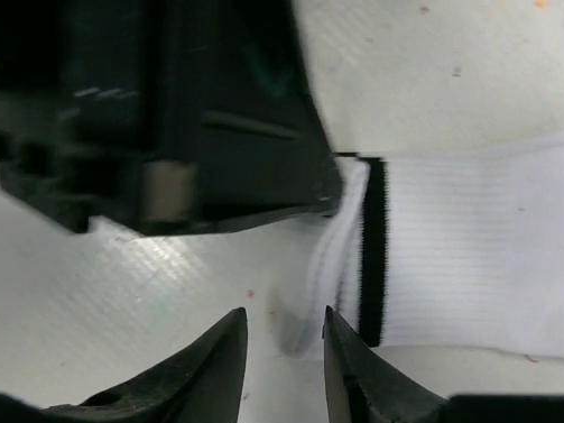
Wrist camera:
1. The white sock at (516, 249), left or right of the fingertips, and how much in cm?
It's 9.0 cm right.
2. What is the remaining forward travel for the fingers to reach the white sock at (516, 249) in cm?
3.5 cm or so.
